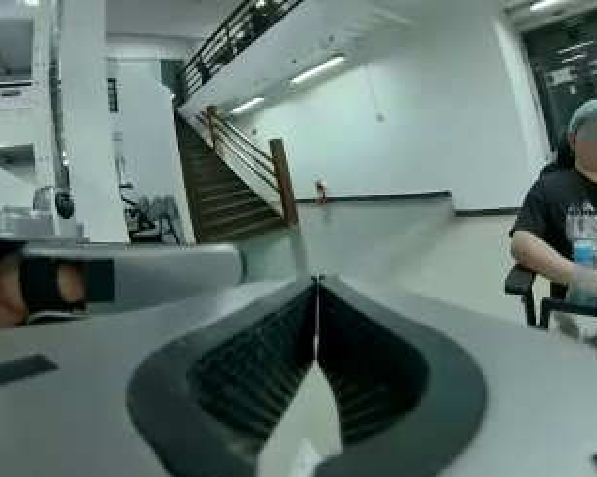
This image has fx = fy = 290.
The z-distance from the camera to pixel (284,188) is 4.268 m.
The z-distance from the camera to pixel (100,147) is 1.192 m.
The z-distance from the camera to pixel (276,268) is 2.807 m.
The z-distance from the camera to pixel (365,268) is 2.651 m.
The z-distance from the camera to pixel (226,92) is 4.659 m.
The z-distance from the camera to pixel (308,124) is 5.131 m.
